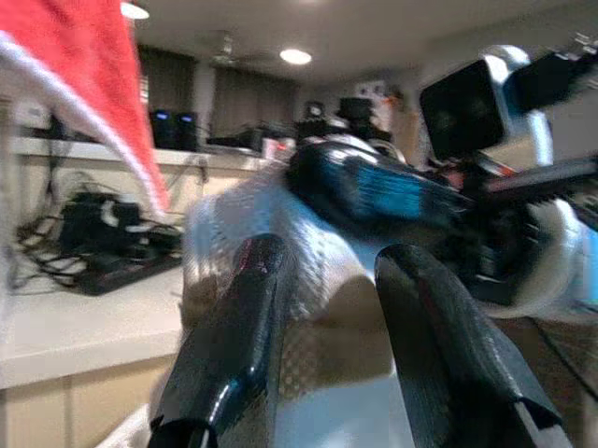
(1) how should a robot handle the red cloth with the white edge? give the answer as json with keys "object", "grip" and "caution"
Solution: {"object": "red cloth with white edge", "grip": "pinch a fold of the fabric gently", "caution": "move slowly so it doesn't snag or drag on other things"}
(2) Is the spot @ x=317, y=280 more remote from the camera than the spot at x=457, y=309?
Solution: yes
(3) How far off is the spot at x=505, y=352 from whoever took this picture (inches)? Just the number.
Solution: 2.4
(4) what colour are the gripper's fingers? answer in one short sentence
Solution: the gripper's fingers are black.
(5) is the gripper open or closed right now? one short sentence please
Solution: the gripper is open, with a gap between its two fingers.
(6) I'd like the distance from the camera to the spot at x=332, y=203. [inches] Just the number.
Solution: 4.4
